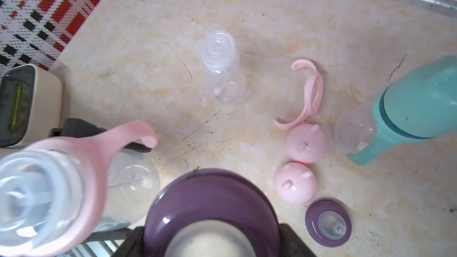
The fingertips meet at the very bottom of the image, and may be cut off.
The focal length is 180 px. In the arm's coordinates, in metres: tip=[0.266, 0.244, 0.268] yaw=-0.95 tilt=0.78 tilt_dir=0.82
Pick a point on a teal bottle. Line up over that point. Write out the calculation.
Teal bottle: at (421, 100)
Where the gripper would land: (210, 241)
Offset right in the picture ≈ 0.191 m
Offset up in the picture ≈ 0.108 m
Picture right, in the arm's axes = (cos(yaw), sin(yaw)) = (cos(-0.95), sin(-0.95)) = (0.582, -0.813)
Picture up, in the arm's axes = (-sin(yaw), cos(yaw)) = (0.813, 0.582)
Move = offset right × picture right + offset up × picture up = 0.191 × (0.582, -0.813) + 0.108 × (0.813, 0.582) = (0.199, -0.092) m
New position = tip + move = (0.266, 0.244) + (0.199, -0.092) = (0.465, 0.152) m
Length of the move = √(0.199² + (-0.092)²) = 0.219 m
Lined up before the move (within 0.02 m)? 0.219 ≥ 0.02, so no
